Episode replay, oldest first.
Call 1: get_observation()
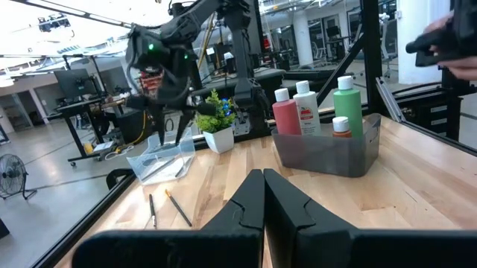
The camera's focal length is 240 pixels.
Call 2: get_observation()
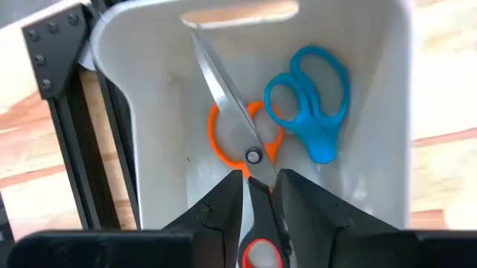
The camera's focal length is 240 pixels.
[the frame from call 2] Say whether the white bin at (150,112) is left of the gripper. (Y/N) Y
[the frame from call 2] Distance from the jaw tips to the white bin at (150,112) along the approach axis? 5.5 cm
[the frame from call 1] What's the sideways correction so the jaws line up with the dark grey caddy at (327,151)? right: 15.0 cm
